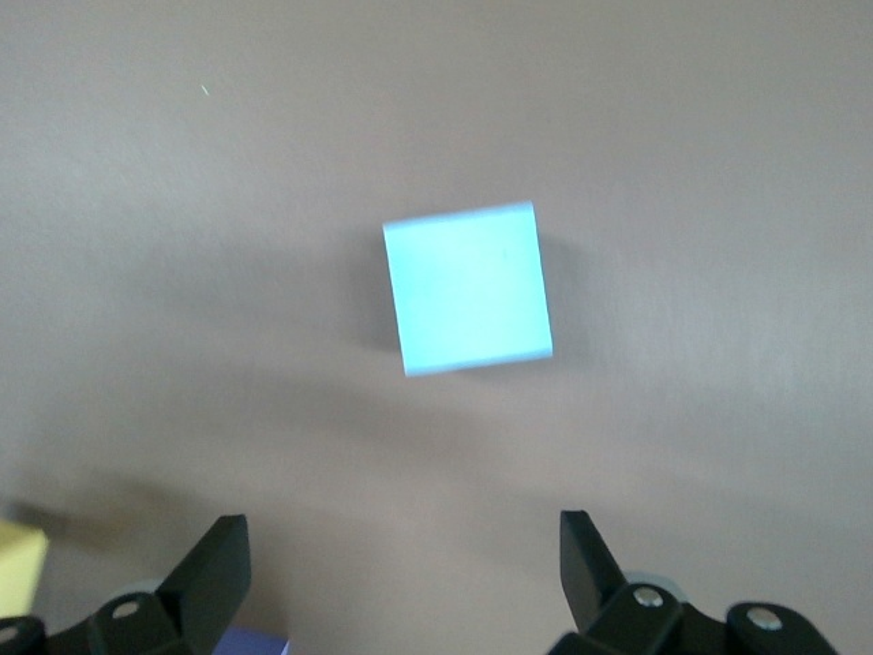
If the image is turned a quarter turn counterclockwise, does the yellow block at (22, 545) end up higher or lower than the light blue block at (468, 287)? lower
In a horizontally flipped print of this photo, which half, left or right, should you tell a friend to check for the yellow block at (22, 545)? right
